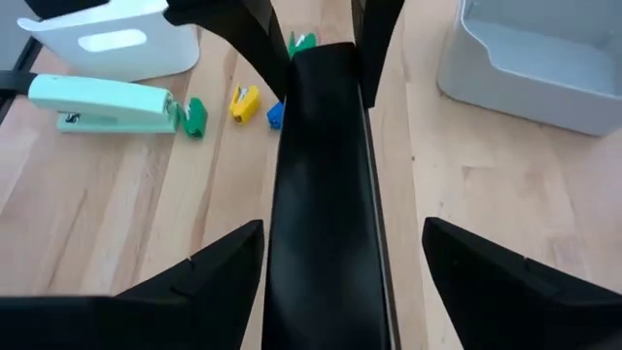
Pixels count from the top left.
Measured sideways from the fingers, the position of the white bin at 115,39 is 0.195 m left.
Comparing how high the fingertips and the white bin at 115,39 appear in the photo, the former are lower.
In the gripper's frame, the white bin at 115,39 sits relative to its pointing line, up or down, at 0.074 m up.
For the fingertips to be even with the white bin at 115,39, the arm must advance 0.221 m.
